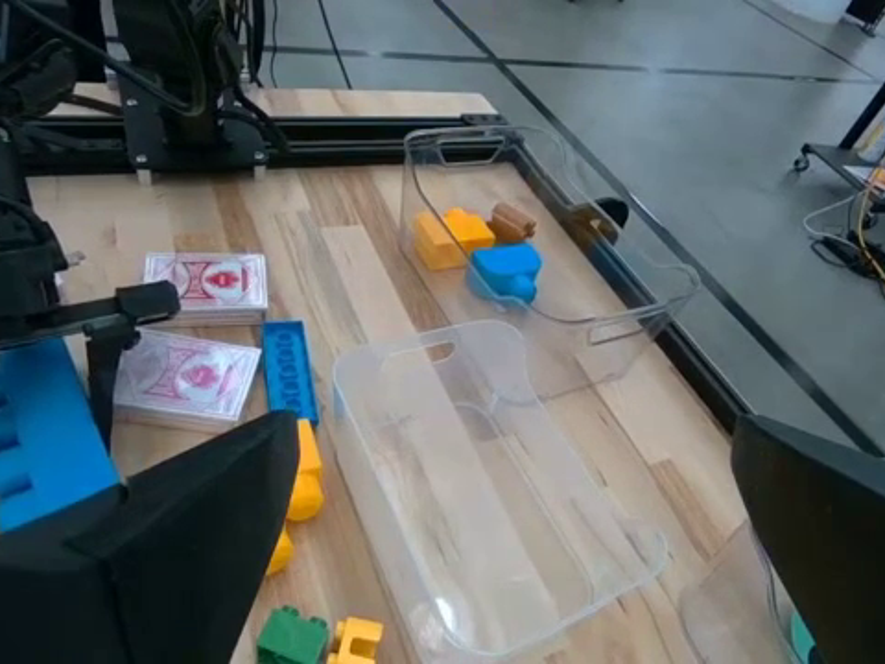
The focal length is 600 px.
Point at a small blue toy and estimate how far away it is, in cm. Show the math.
Pixel: (284, 340)
Opposite edges: (264, 377), (310, 371)
Span in the image = sqrt((310 - 264)^2 + (377 - 371)^2) = 46 px
Real span ≈ 3.2 cm
Depth = focal length * real span / span in the image = 600 * 3.2 / 46 = 41.7 cm
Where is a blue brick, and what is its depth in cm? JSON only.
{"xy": [47, 463], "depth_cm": 33.6}
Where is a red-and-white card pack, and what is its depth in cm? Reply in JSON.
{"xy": [187, 377], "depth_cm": 41.1}
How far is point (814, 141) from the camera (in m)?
3.540
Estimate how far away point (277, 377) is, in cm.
43.4
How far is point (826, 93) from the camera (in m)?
4.204
